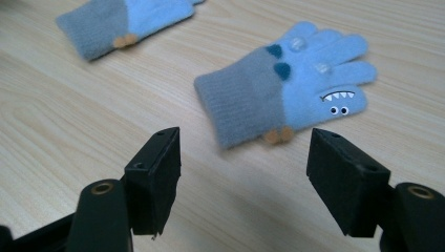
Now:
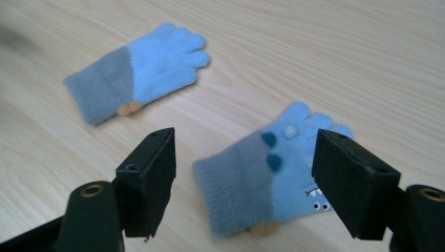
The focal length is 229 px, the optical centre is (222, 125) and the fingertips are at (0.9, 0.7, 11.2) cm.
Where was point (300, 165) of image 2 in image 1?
[311, 72]
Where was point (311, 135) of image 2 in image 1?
[320, 47]
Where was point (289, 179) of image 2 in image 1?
[300, 85]
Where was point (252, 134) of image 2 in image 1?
[256, 50]
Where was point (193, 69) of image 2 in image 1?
[189, 3]
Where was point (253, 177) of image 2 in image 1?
[261, 87]
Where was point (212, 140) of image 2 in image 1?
[214, 63]
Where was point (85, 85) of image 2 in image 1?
[78, 21]
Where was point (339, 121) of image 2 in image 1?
[349, 35]
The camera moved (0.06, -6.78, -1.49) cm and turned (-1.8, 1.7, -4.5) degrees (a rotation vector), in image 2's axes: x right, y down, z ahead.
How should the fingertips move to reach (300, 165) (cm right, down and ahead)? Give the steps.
Same point in image 1: (311, 72)
Lens distortion: small
Corrected for the turn = (311, 72) rotated by (1.8, -1.7, 4.5) degrees = (308, 72)
Shift in y = 72 - 165 = -93 px
Pixels from centre = 72 - 125 = -53 px
Depth = (focal length × move down - pixels from centre × move ahead) / shift = (229 × (-6.78) - (-53) × (-1.49)) / (-93) = (-1552.62 - 78.97) / (-93) = -1631.59 / (-93) = 17.5 cm
Right of the camera = (x - centre x) × depth / focal length = (300 - 222) × 17.5 / 229 = 6.0 cm
Down from the camera = (y - centre y) × depth / focal length = (165 - 125) × 17.5 / 229 = 3.1 cm
Offset = (right, down, depth) - fingertips = (6.0, 3.1, 17.5) - (0.9, 0.7, 11.2) = (5.1, 2.4, 6.3) cm
Is that point where the fingertips would close? no
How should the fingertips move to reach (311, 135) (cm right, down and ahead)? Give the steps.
Same point in image 1: (320, 47)
Lens distortion: small
Corrected for the turn = (320, 47) rotated by (1.8, -1.7, 4.5) degrees = (319, 48)
Shift in y = 48 - 135 = -87 px
Pixels from centre = 48 - 125 = -77 px
Depth = (focal length × move down - pixels from centre × move ahead) / shift = (229 × (-6.78) - (-77) × (-1.49)) / (-87) = (-1552.62 - 114.73) / (-87) = -1667.35 / (-87) = 19.2 cm
Right of the camera = (x - centre x) × depth / focal length = (311 - 222) × 19.2 / 229 = 7.5 cm
Down from the camera = (y - centre y) × depth / focal length = (135 - 125) × 19.2 / 229 = 0.8 cm
Offset = (right, down, depth) - fingertips = (7.5, 0.8, 19.2) - (0.9, 0.7, 11.2) = (6.6, 0.1, 8.0) cm
Is that point where the fingertips would close? no
